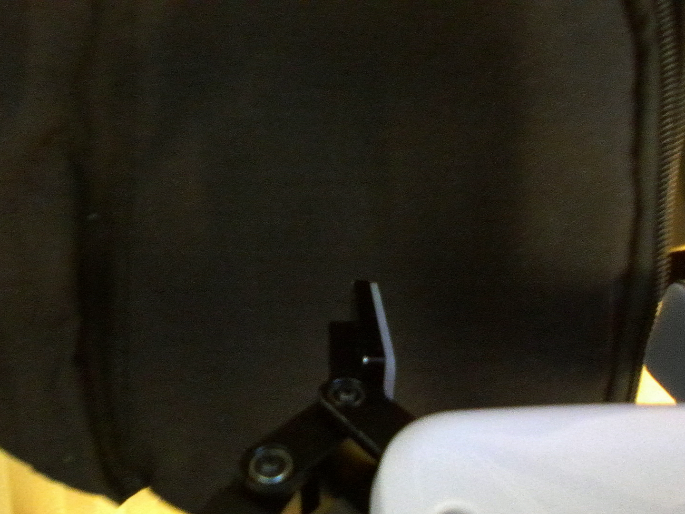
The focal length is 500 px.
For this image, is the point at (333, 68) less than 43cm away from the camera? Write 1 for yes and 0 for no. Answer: 1
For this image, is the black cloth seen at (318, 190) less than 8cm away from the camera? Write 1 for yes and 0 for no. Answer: 0
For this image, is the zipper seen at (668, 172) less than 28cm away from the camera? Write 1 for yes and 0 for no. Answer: 1
